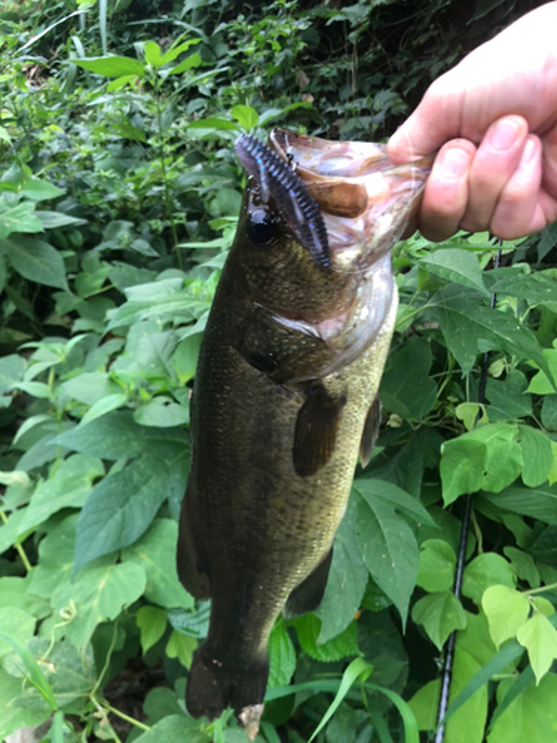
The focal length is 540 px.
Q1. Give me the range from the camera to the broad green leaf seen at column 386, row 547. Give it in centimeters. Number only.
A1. 35.2

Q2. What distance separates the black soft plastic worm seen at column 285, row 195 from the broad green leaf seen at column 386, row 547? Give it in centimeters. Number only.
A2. 23.4

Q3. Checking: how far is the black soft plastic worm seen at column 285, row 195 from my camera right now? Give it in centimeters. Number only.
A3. 23.9

